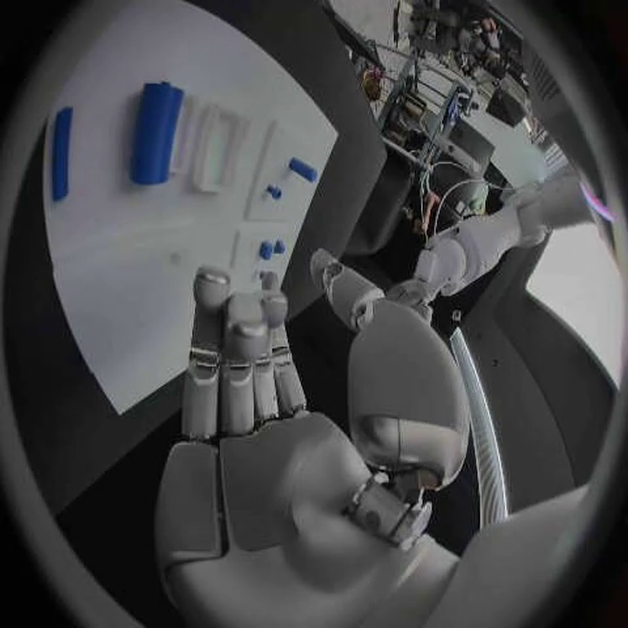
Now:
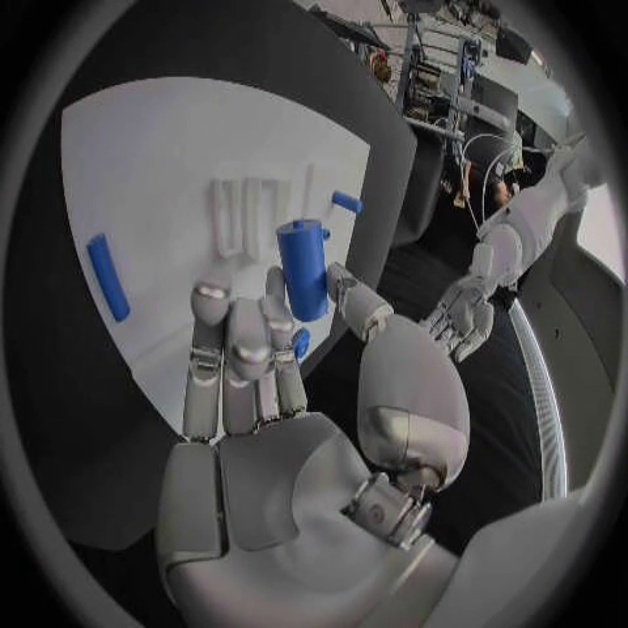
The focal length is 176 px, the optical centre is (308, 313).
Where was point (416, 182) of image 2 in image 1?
[380, 200]
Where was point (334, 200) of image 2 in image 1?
[291, 166]
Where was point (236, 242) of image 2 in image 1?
[183, 162]
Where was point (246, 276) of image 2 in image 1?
[187, 203]
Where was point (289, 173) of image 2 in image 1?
[252, 118]
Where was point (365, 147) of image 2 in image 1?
[334, 133]
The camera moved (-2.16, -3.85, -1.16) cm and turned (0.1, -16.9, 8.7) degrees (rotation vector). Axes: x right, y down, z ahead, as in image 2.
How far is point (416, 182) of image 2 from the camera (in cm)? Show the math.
In image 1: (380, 200)
Lens distortion: too large to triangulate
Depth ≈ 102.6 cm
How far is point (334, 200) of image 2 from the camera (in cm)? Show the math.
In image 1: (291, 166)
Lens distortion: too large to triangulate
Depth ≈ 22.8 cm
